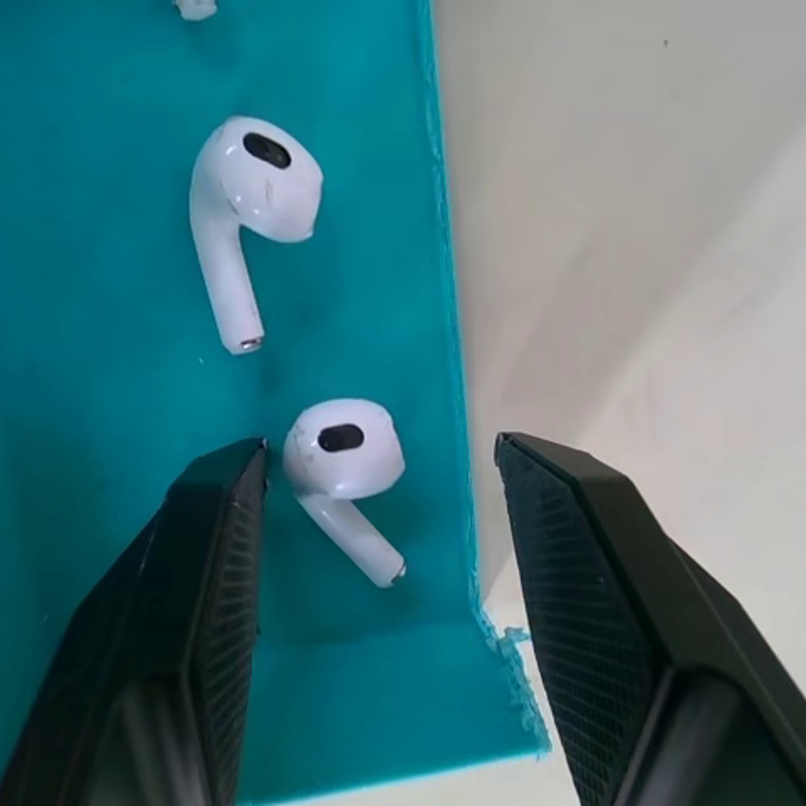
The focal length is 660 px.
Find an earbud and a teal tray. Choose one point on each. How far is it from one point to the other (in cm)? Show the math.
Earbud: at (343, 445), depth ≈ 9.9 cm
Teal tray: at (29, 368), depth ≈ 10.2 cm
Offset in the image plane ≈ 5.0 cm
Depth offset = 10.2 - 9.9 = 0.3 cm
Straight-line distance = √(offset in the image plane² + depth offset²) = √(5.0² + 0.3²) = 5.0 cm
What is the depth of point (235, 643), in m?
0.073
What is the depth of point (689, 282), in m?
0.118
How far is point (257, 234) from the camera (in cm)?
10.2
